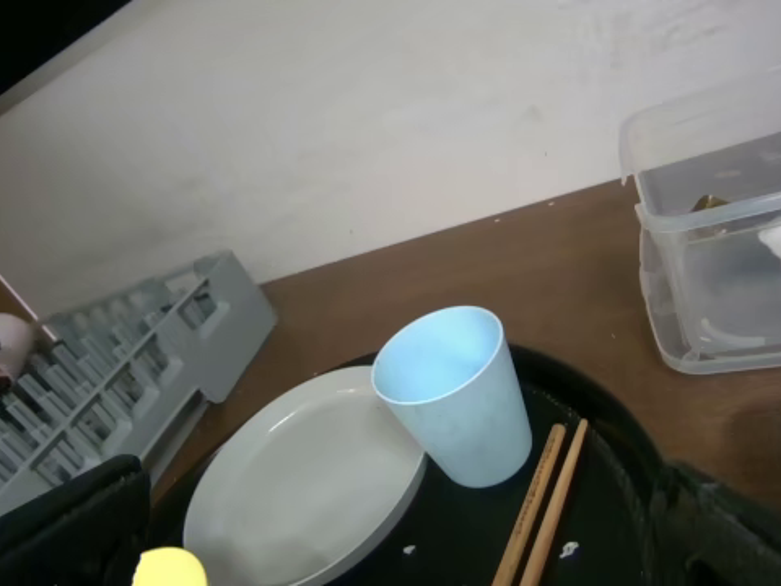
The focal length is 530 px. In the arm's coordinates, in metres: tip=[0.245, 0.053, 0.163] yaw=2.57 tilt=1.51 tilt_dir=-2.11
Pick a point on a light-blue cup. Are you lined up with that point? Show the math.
Light-blue cup: pixel (472, 417)
Where the gripper would land, going straight down: below the image
Error right in the image: about -0.011 m
Error up in the image: about 0.137 m
Image right, in the arm's axes = (cos(yaw), sin(yaw)) = (cos(2.57), sin(2.57)) = (-0.841, 0.541)
Image up, in the arm's axes = (-sin(yaw), cos(yaw)) = (-0.541, -0.841)
Move = error right * image right + error up * image up = -0.011 * (-0.841, 0.541) + 0.137 * (-0.541, -0.841) = (-0.065, -0.121) m
Target = tip + move = (0.245, 0.053) + (-0.065, -0.121) = (0.180, -0.068) m
Length of the move = sqrt((-0.065)^2 + (-0.121)^2) = 0.137 m
Lined up (within 0.02 m)? 0.137 >= 0.02, so no
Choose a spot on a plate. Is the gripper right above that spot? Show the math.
Plate: pixel (309, 482)
Where the gripper would land, going straight down: below the image
Error right in the image: about -0.149 m
Error up in the image: about 0.197 m
Image right, in the arm's axes = (cos(yaw), sin(yaw)) = (cos(2.57), sin(2.57)) = (-0.841, 0.541)
Image up, in the arm's axes = (-sin(yaw), cos(yaw)) = (-0.541, -0.841)
Move = error right * image right + error up * image up = -0.149 * (-0.841, 0.541) + 0.197 * (-0.541, -0.841) = (0.019, -0.246) m
Target = tip + move = (0.245, 0.053) + (0.019, -0.246) = (0.264, -0.193) m
Length of the move = sqrt(0.019^2 + (-0.246)^2) = 0.247 m
Lined up (within 0.02 m)? 0.247 >= 0.02, so no
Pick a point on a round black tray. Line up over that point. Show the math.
Round black tray: pixel (454, 526)
Where the gripper would land, going straight down: below the image
Error right in the image: about -0.045 m
Error up in the image: about 0.128 m
Image right, in the arm's axes = (cos(yaw), sin(yaw)) = (cos(2.57), sin(2.57)) = (-0.841, 0.541)
Image up, in the arm's axes = (-sin(yaw), cos(yaw)) = (-0.541, -0.841)
Move = error right * image right + error up * image up = -0.045 * (-0.841, 0.541) + 0.128 * (-0.541, -0.841) = (-0.031, -0.132) m
Target = tip + move = (0.245, 0.053) + (-0.031, -0.132) = (0.214, -0.079) m
Length of the move = sqrt((-0.031)^2 + (-0.132)^2) = 0.136 m
Already lined up (within 0.02 m)? 0.136 >= 0.02, so no
